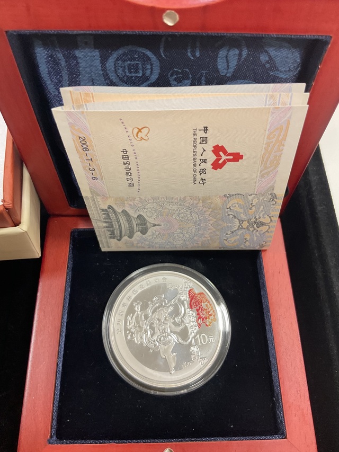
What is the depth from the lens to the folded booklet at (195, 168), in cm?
12.7
